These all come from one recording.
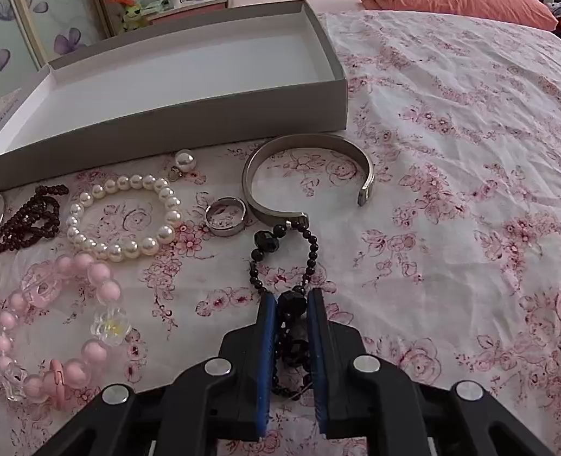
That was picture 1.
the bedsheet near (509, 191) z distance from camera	153 millimetres
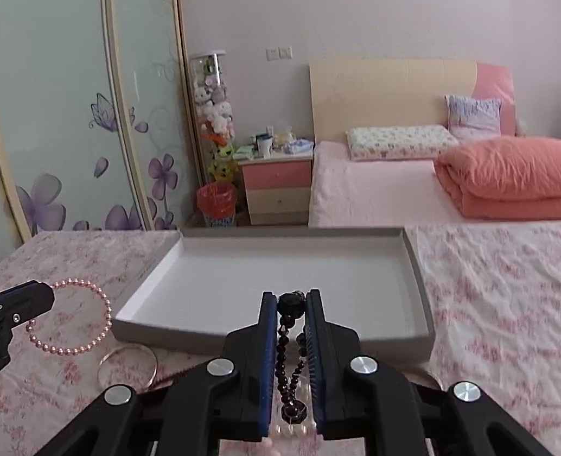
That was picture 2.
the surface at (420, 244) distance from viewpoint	446 millimetres
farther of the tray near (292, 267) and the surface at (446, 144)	The surface at (446, 144)
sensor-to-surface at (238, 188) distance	2275 millimetres
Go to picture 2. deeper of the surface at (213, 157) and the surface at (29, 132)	The surface at (213, 157)
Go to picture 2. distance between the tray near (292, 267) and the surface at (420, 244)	185 millimetres
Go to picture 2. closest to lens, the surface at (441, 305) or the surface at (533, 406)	The surface at (533, 406)
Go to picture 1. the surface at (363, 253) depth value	142 millimetres
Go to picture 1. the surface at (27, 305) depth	137 millimetres
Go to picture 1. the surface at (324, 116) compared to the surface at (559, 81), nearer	The surface at (324, 116)
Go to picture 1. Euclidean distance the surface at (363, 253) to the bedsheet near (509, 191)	96 millimetres
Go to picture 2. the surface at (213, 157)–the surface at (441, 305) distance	2136 millimetres
